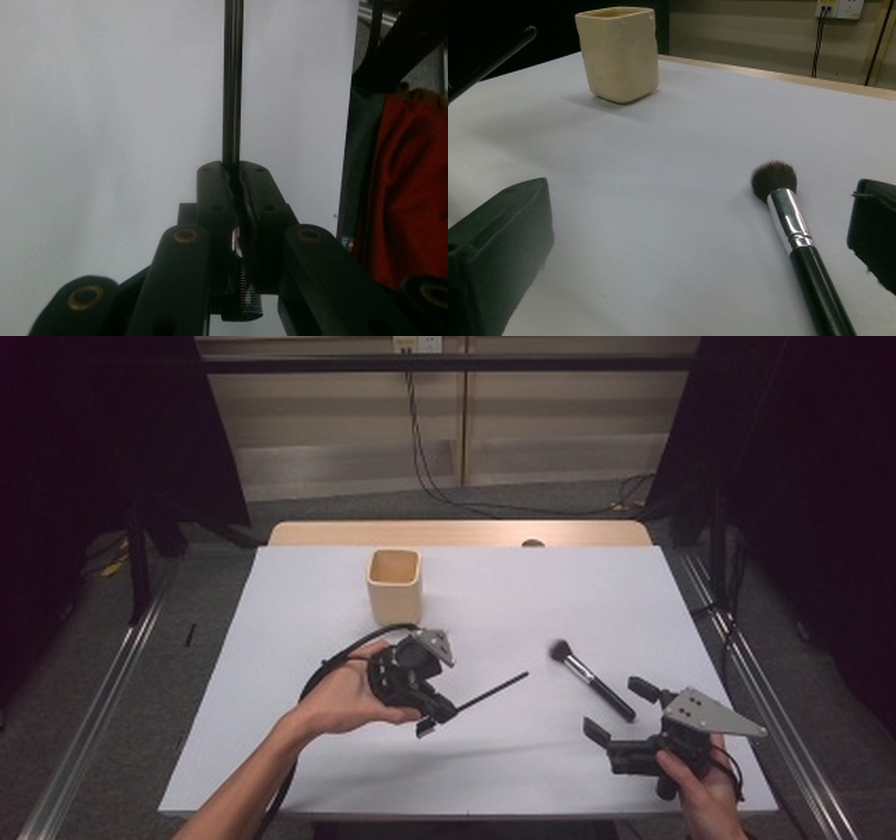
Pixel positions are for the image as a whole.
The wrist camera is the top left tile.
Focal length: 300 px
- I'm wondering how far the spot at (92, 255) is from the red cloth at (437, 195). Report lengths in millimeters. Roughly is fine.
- 290mm.
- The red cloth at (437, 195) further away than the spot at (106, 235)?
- Yes.
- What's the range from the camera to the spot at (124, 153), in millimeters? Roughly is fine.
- 186mm.
